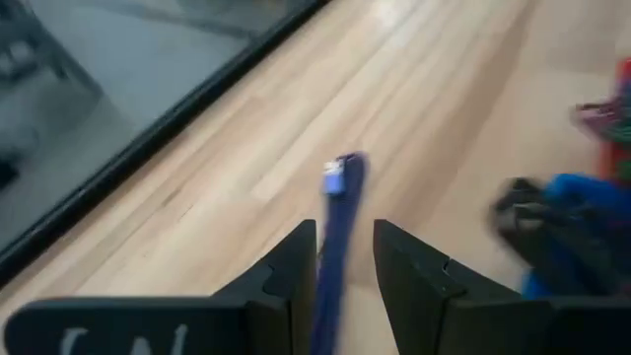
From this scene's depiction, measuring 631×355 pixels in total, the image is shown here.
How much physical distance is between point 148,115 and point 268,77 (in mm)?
1866

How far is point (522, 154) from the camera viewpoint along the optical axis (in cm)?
24.8

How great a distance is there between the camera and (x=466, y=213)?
0.228 m

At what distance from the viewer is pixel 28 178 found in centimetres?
178.0

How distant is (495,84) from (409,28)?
5.63 inches

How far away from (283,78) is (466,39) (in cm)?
21.0

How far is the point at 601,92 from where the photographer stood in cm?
26.8

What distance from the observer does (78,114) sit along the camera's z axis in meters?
2.118

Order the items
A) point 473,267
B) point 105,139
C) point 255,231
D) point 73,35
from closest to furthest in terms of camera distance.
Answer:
point 473,267, point 255,231, point 105,139, point 73,35

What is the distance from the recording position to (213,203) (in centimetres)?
28.3

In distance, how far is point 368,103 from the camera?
32.1 cm

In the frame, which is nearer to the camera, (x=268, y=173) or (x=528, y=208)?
(x=528, y=208)

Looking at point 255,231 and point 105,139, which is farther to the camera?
point 105,139

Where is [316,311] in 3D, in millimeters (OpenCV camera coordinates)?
(-1, 82, 201)

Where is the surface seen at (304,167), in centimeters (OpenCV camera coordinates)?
(-1.2, -1.2, 28.7)

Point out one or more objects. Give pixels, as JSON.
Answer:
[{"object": "cable", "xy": [338, 227]}]

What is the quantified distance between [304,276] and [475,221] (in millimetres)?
188

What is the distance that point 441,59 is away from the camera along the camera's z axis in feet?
1.115
